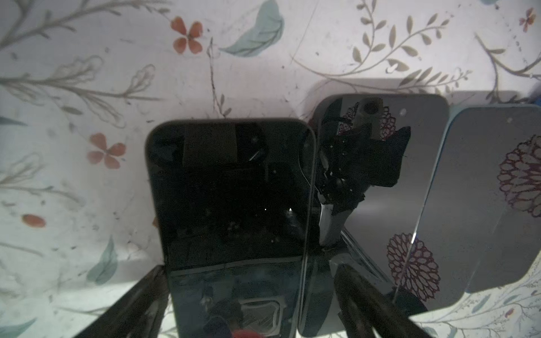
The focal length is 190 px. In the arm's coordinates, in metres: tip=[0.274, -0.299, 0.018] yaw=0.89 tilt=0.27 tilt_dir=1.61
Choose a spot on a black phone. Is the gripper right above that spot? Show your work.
Black phone: pixel (231, 205)
Where the gripper would land: (256, 270)
Gap right in the picture ≈ -0.011 m
Gap up in the picture ≈ 0.035 m
Picture right, in the arm's axes = (cos(yaw), sin(yaw)) = (cos(0.89), sin(0.89)) = (0.629, 0.777)
Picture up, in the arm's axes = (-sin(yaw), cos(yaw)) = (-0.777, 0.629)
Move = gap right * picture right + gap up * picture up = -0.011 * (0.629, 0.777) + 0.035 * (-0.777, 0.629) = (-0.034, 0.013) m
Goal = tip + move = (0.274, -0.299) + (-0.034, 0.013) = (0.240, -0.286) m
Distance to move = sqrt((-0.034)^2 + 0.013^2) = 0.036 m
Lined up (within 0.02 m)? 0.036 >= 0.02, so no
